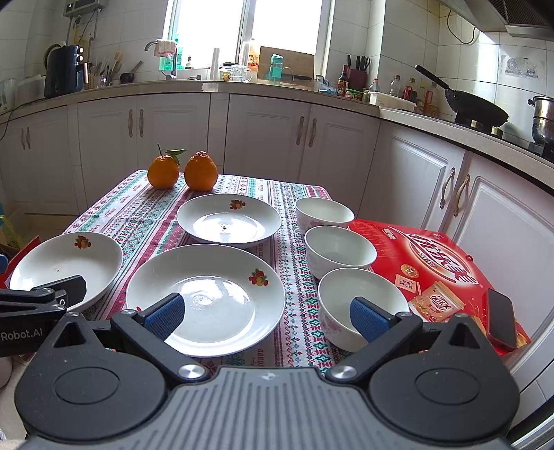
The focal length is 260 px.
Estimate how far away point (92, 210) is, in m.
0.461
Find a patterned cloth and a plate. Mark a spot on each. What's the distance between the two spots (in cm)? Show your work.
Patterned cloth: pixel (137, 214), depth ≈ 47.3 cm
Plate: pixel (229, 219), depth ≈ 49.0 cm
Gap across the image ≈ 19.0 cm
Depth gap = 49.0 − 47.3 = 1.7 cm
Straight-line distance = √(gap across the image² + depth gap²) = √(19.0² + 1.7²) = 19.1 cm
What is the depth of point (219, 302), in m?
0.305
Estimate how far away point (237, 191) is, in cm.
63.1
